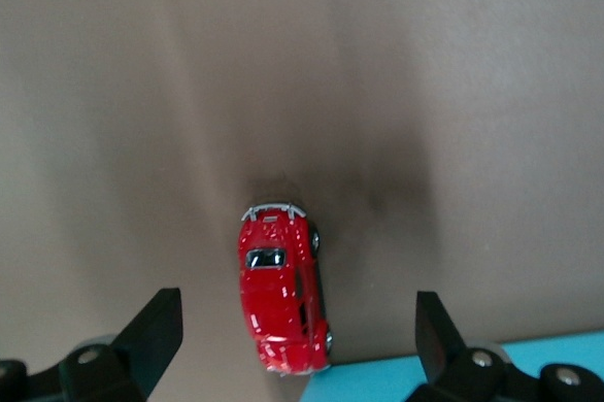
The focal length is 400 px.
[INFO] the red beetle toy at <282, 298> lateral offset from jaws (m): 0.015 left
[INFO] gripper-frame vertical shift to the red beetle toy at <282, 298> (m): 0.027 down
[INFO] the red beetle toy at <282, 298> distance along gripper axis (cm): 5.7
